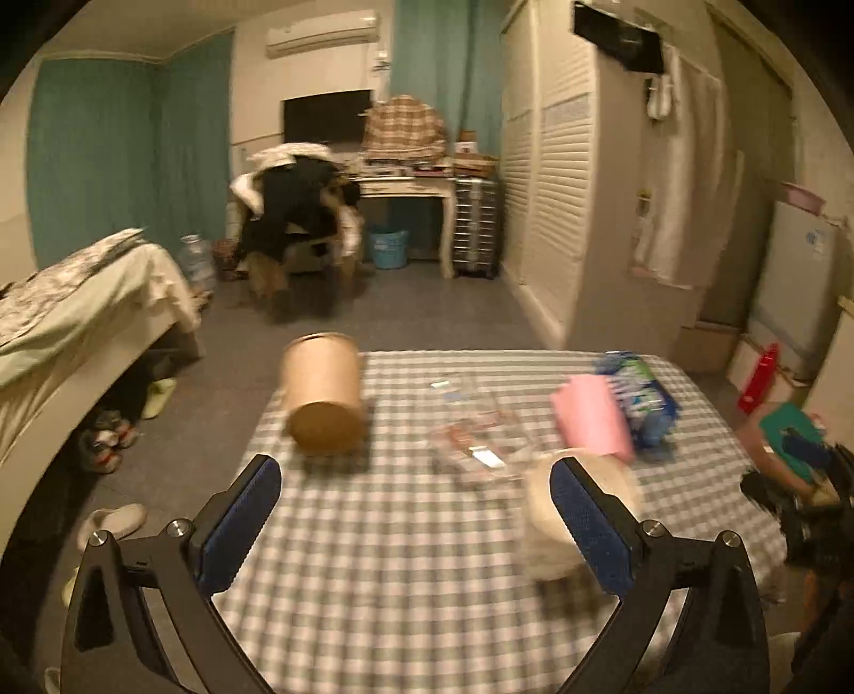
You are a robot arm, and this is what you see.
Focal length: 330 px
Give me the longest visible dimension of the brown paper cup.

0.11 meters

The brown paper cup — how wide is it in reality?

0.06 meters

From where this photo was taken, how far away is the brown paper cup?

0.25 meters

